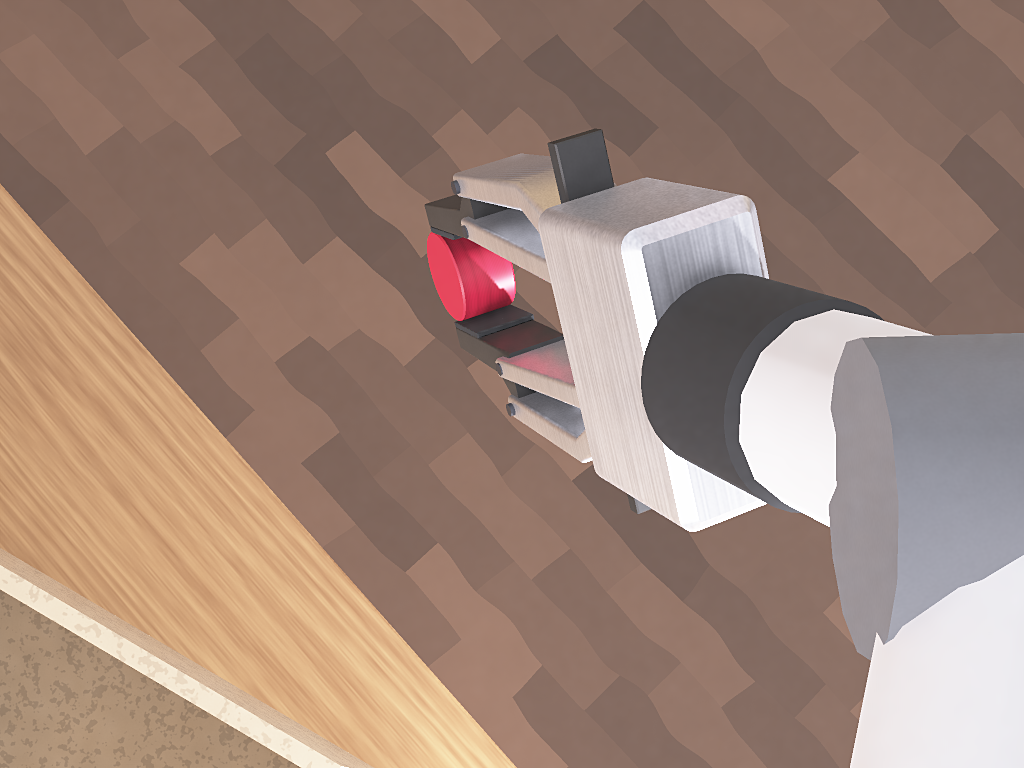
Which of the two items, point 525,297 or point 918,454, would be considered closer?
point 918,454

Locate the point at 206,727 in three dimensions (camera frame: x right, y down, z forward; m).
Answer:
(-0.160, 0.180, 0.817)

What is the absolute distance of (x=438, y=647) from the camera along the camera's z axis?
165.2 cm

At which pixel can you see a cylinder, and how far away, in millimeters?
(469, 276), 552 millimeters

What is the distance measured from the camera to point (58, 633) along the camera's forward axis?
0.831 meters

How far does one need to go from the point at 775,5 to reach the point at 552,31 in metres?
0.267

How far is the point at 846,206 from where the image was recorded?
1779 mm

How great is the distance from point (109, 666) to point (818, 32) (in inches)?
50.88

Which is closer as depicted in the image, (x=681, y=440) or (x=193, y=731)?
(x=681, y=440)

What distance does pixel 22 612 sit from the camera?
83.5cm

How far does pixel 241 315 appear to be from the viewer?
5.750 ft

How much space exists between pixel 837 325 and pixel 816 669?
136.6cm

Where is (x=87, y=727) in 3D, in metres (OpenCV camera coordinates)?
(-0.223, 0.180, 0.818)

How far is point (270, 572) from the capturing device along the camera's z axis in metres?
0.842

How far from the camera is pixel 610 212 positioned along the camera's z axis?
1.339ft

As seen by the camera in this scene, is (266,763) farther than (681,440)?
Yes

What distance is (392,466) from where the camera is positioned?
1705 millimetres

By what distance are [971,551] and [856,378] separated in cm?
4.3
